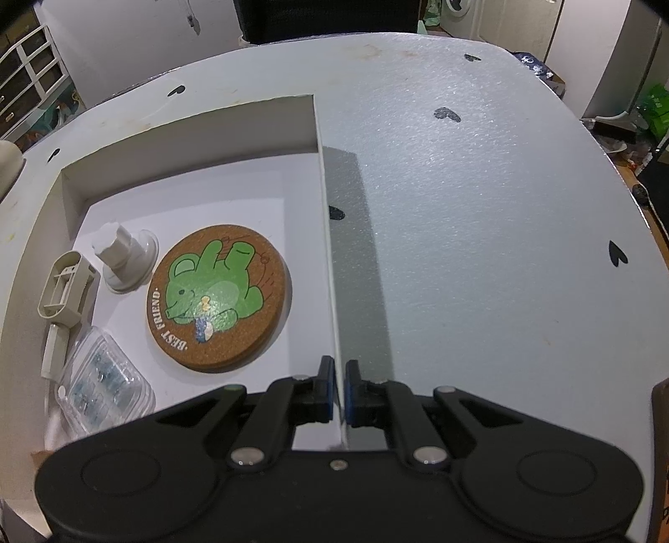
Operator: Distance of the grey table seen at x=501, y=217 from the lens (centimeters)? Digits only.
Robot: 20.7
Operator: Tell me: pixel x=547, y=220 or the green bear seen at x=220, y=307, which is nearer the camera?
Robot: green bear seen at x=220, y=307
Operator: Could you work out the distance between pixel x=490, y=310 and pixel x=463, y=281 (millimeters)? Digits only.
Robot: 26
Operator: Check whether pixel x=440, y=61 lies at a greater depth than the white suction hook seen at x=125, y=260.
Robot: Yep
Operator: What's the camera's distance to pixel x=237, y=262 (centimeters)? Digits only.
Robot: 18.7
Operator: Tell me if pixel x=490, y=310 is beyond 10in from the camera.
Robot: Nope
